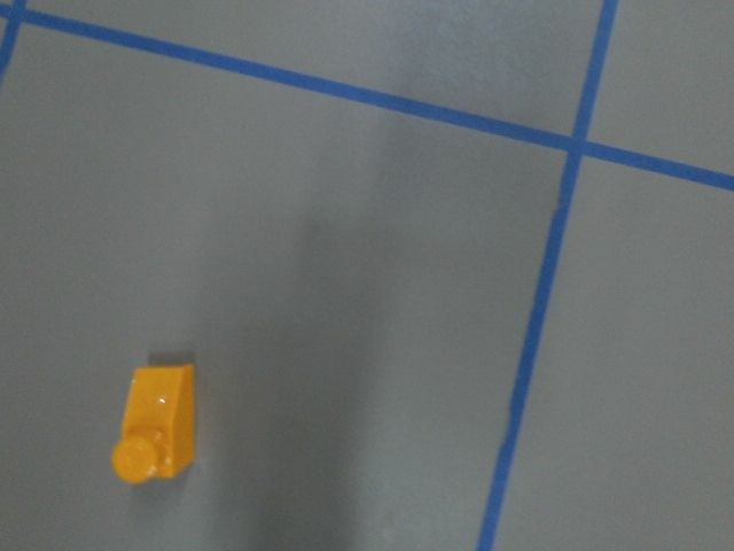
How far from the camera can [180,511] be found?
0.348m

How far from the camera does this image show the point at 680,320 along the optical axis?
345mm

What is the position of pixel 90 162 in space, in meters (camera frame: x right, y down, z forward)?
(-0.191, -0.077, 0.364)

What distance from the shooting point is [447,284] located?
0.351 metres

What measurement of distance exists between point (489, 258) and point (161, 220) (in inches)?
8.76

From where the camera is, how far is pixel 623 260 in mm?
348

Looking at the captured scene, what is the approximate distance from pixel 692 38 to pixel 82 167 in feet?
1.389

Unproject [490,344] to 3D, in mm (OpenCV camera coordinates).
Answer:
(80, 47, 348)

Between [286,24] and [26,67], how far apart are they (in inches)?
7.27

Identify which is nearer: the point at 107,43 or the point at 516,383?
the point at 516,383

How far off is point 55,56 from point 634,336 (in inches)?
17.23

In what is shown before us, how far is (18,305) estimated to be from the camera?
360mm

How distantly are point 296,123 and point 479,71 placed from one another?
129mm

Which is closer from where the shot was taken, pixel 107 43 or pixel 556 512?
pixel 556 512

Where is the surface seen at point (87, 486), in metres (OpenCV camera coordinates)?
(-0.186, 0.141, 0.351)

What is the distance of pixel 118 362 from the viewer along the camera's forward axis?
1.167 feet

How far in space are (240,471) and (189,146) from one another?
22.1 centimetres

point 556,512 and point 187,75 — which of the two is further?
point 187,75

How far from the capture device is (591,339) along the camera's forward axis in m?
0.346

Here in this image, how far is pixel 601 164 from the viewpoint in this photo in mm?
352

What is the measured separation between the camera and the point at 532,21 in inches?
14.15
